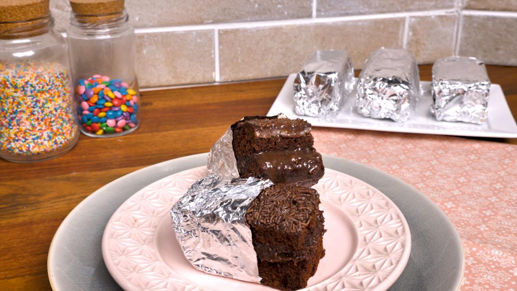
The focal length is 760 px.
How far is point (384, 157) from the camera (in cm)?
68.5
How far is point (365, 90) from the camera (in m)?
0.73
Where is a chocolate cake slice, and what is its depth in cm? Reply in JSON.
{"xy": [277, 150], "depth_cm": 56.5}
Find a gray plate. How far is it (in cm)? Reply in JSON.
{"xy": [100, 206], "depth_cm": 55.4}
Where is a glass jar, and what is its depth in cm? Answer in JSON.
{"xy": [104, 72], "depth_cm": 73.6}
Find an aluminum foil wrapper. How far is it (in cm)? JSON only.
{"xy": [218, 226], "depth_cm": 49.1}
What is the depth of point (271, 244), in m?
0.49
